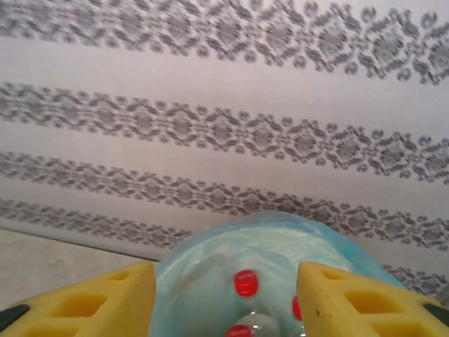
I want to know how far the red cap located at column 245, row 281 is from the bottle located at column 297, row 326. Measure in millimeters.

About 95 mm

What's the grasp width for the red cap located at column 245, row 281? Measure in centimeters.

About 2.8 cm

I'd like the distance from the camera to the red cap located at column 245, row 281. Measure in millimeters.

About 328 mm

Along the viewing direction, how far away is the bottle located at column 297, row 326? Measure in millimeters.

About 346 mm

